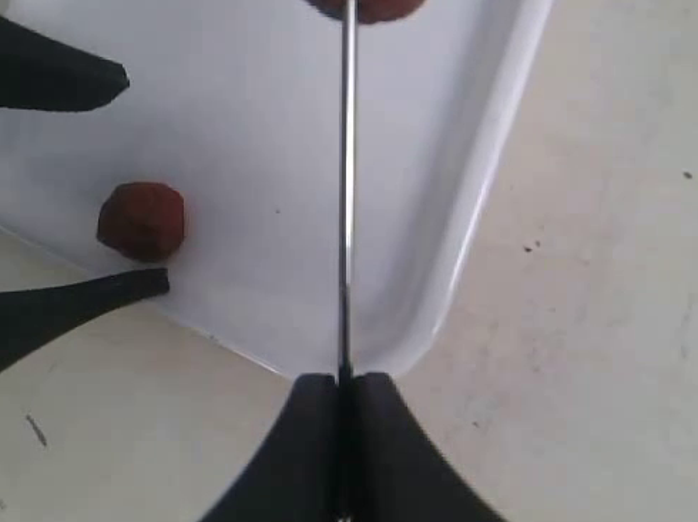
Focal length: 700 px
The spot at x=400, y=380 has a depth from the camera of 18 centimetres.
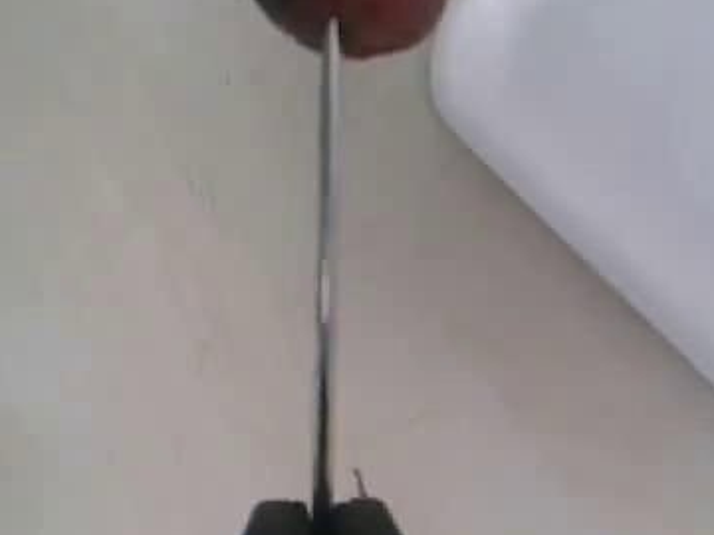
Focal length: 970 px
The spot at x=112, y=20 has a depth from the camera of 40 centimetres.
